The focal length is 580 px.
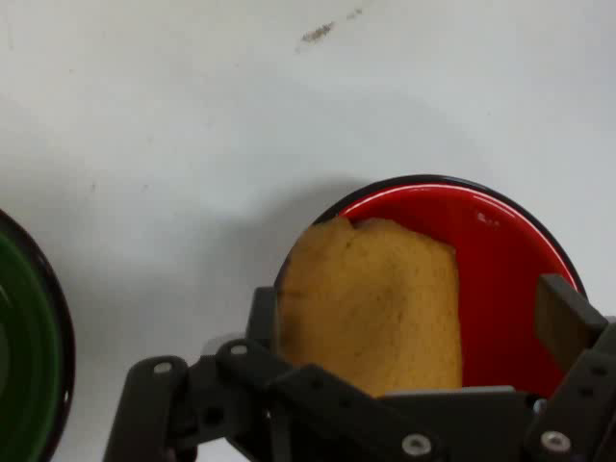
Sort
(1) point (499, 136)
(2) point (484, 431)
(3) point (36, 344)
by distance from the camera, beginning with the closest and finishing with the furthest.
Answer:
(2) point (484, 431), (3) point (36, 344), (1) point (499, 136)

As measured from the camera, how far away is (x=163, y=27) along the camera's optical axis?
0.998ft

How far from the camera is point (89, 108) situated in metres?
0.291

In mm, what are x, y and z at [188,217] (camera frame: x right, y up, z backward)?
(-61, 7, -294)

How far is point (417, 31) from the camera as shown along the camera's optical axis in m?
0.335

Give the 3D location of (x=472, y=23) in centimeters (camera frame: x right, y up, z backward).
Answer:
(9.5, 12.1, -34.3)

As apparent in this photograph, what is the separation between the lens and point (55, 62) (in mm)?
291

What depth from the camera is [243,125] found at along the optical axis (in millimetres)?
306

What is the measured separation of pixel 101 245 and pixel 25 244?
0.033 meters

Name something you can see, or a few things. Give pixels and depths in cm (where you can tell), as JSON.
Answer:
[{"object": "red bowl", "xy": [500, 269], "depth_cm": 27.1}, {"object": "toast", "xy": [372, 314]}]

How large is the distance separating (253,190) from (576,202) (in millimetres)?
187

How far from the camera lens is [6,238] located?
0.869ft

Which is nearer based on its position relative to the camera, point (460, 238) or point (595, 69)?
point (460, 238)

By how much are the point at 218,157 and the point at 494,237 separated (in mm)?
142

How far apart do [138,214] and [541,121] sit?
0.766ft

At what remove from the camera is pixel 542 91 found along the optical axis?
0.346 metres

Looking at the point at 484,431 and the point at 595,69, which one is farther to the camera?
the point at 595,69

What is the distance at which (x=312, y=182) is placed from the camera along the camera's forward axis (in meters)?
0.309
